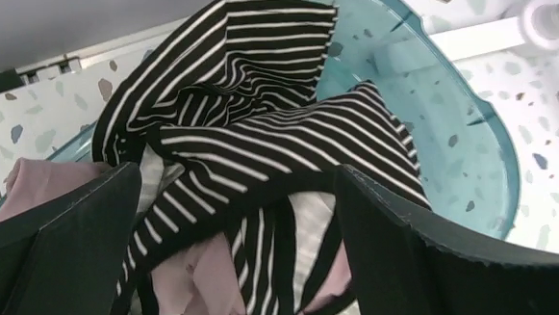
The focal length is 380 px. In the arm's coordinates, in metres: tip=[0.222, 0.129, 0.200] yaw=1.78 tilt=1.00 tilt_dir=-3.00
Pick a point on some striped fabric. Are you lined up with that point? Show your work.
Striped fabric: pixel (219, 100)
Going straight down, the gripper lands at: (230, 172)
Gap right in the picture ≈ -0.004 m
Gap up in the picture ≈ 0.051 m
Picture right, in the arm's axes = (cos(yaw), sin(yaw)) = (cos(1.78), sin(1.78)) = (-0.208, 0.978)
Picture up, in the arm's axes = (-sin(yaw), cos(yaw)) = (-0.978, -0.208)
Move = gap right × picture right + gap up × picture up = -0.004 × (-0.208, 0.978) + 0.051 × (-0.978, -0.208) = (-0.049, -0.015) m
Target = tip + move = (0.222, 0.129) + (-0.049, -0.015) = (0.173, 0.114) m
Distance to move = √((-0.049)² + (-0.015)²) = 0.051 m
Lined up (within 0.02 m)? 0.051 ≥ 0.02, so no
